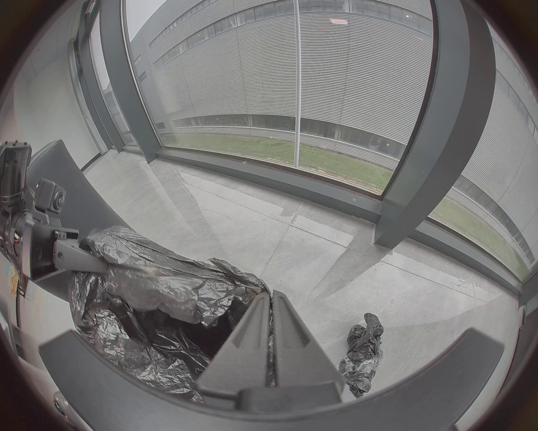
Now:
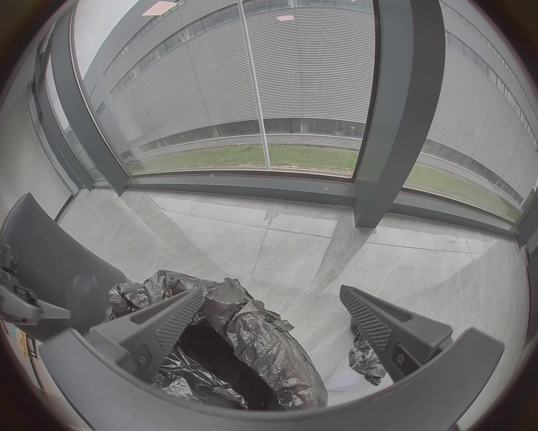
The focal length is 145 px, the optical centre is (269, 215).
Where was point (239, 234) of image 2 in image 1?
[261, 224]
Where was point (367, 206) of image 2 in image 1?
[390, 226]
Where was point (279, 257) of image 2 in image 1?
[295, 255]
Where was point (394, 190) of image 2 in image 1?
[419, 217]
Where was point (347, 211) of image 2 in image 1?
[369, 227]
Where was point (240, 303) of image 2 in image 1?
moved
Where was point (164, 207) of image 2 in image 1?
[192, 183]
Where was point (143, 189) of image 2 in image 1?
[173, 161]
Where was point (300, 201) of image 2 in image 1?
[326, 206]
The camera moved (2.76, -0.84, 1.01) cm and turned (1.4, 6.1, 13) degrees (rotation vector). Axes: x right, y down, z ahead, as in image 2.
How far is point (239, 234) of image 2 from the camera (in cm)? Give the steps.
In image 1: (261, 224)
Lens distortion: small
With the camera's turn undone = (261, 224) rotated by (-1.4, -6.1, -13) degrees = (248, 231)
Parallax in x = 248 − 239 = 9 px, too small to triangulate
Depth ≈ 44.3 cm
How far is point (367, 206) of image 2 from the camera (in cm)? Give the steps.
In image 1: (390, 226)
Lens distortion: too large to triangulate
Depth ≈ 32.8 cm
